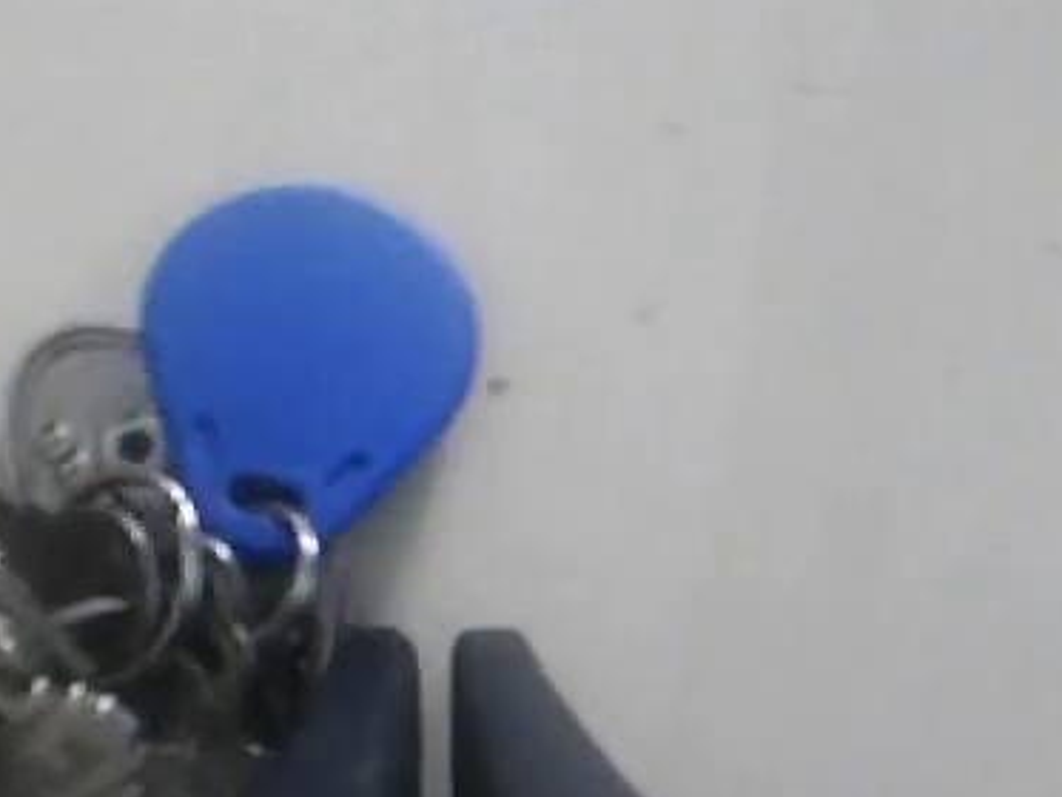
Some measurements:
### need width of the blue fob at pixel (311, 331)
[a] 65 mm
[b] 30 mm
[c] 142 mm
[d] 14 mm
b

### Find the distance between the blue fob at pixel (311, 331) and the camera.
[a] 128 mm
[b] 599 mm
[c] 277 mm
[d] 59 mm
a

